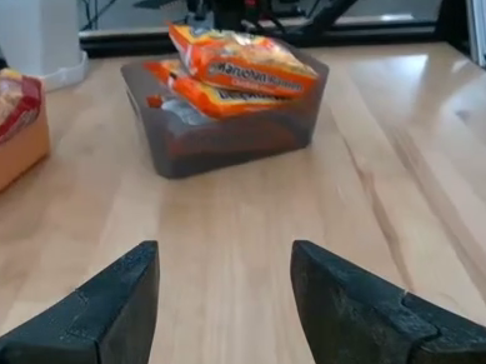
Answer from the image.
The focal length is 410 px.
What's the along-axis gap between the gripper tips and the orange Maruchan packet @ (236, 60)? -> 0.293m
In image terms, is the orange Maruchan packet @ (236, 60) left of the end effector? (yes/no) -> no
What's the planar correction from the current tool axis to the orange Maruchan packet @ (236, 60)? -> right by 0.030m, then up by 0.044m
